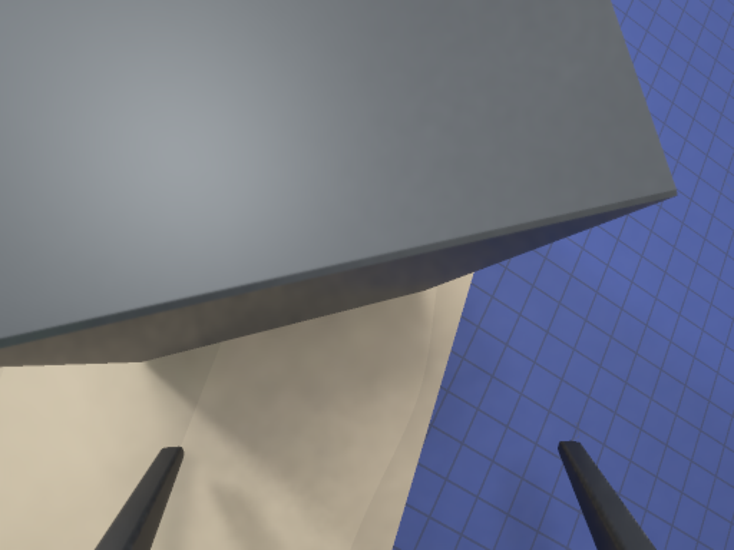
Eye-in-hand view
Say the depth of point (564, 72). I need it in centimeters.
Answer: 6.4 centimeters.
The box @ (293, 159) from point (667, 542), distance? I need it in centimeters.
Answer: 19.9 centimeters.
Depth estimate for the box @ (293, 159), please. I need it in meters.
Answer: 0.052 meters.
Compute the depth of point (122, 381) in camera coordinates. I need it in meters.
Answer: 0.132 meters.
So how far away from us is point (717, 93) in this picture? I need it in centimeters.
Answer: 21.6 centimeters.
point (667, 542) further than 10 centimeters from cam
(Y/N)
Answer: Y.
